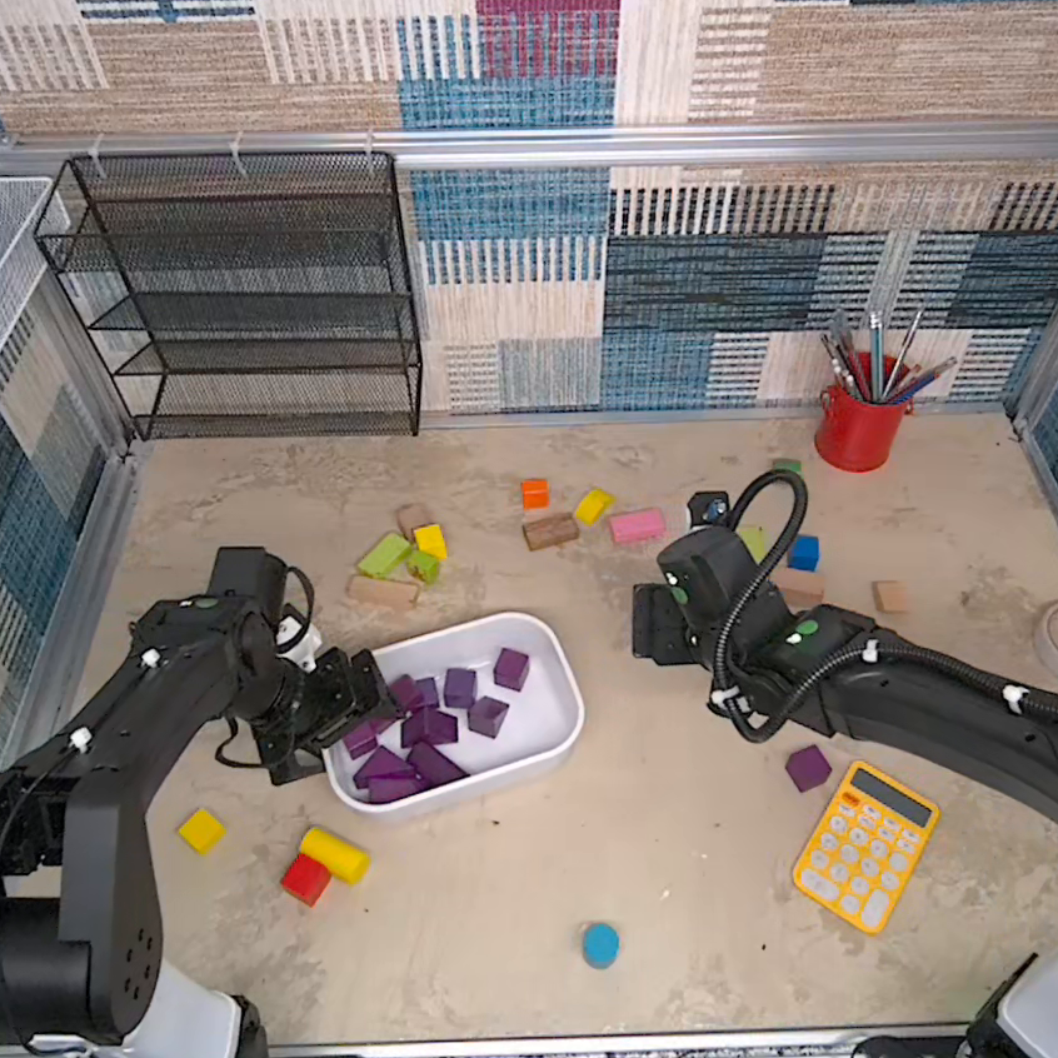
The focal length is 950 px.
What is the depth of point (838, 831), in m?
0.878
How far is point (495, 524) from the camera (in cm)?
112.5
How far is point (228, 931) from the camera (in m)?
0.845
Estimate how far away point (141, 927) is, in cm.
47.4
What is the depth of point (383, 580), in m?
1.066
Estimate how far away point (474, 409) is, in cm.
126.5
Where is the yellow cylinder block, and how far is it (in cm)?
(340, 858), 86.0 cm
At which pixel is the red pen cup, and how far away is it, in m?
(852, 434), 1.159 m
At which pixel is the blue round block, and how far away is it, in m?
(602, 942), 0.816 m
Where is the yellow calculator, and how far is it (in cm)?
(868, 848), 86.8 cm
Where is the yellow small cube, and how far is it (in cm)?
(203, 831), 89.0 cm
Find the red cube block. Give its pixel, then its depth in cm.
(305, 881), 85.4 cm
